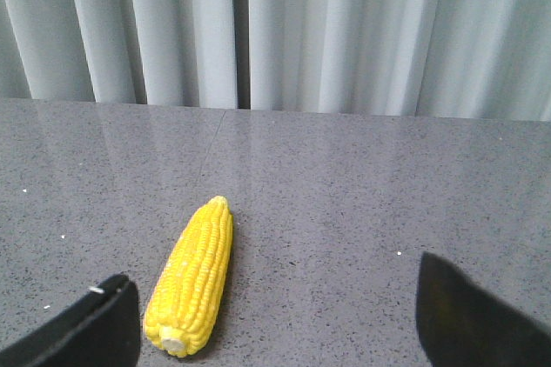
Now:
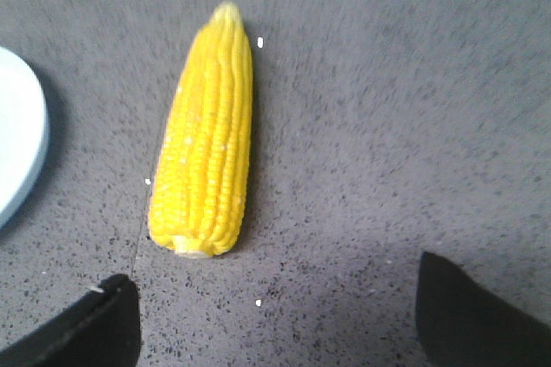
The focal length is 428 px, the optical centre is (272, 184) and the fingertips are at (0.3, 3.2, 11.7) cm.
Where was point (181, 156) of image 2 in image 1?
[178, 272]
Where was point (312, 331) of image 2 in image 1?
out of view
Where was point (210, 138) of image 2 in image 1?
[200, 264]
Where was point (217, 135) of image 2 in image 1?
[204, 262]
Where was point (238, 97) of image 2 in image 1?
[221, 245]
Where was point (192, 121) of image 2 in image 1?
[189, 253]
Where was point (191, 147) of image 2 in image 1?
[186, 267]
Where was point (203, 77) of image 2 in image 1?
[199, 230]
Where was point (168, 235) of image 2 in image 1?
[159, 324]
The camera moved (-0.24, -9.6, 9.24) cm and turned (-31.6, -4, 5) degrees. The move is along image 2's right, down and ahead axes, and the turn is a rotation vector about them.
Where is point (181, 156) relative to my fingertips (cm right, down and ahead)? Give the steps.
Match in image 1: (178, 272)
Lens distortion: small
With the camera's turn undone = (178, 272) rotated by (31.6, 4, -5) degrees = (204, 36)
Shift in y = 36 - 156 = -120 px
Pixels from centre = 36 - 184 = -148 px
Depth = (focal length * move down - pixels from centre * move ahead) / shift = (428 * (-9.6) - (-148) * 9.24) / (-120) = (-4108.8 - (-1367.52)) / (-120) = -2741.28 / (-120) = 22.8 cm
Right of the camera = (x - centre x) * depth / focal length = (181 - 272) * 22.8 / 428 = -4.8 cm
Down from the camera = (y - centre y) * depth / focal length = (156 - 184) * 22.8 / 428 = -1.5 cm
Offset = (right, down, depth) - fingertips = (-4.8, -1.5, 22.8) - (0.3, 3.2, 11.7) = (-5.1, -4.7, 11.1) cm
If I closed now, would that point be between the fingertips? no
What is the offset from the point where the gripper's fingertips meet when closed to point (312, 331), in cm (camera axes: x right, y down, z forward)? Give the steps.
Match in image 1: out of view, so can't triangulate
Depth by eye: about 23.2 cm
Right of the camera = (x - centre x) * depth / focal length = (312 - 272) * 23.2 / 428 = 2.2 cm
Down from the camera = (y - centre y) * depth / focal length = (331 - 184) * 23.2 / 428 = 8.0 cm
Offset = (right, down, depth) - fingertips = (2.2, 8.0, 23.2) - (0.3, 3.2, 11.7) = (1.9, 4.8, 11.5) cm
If I closed now, would that point be between the fingertips? no
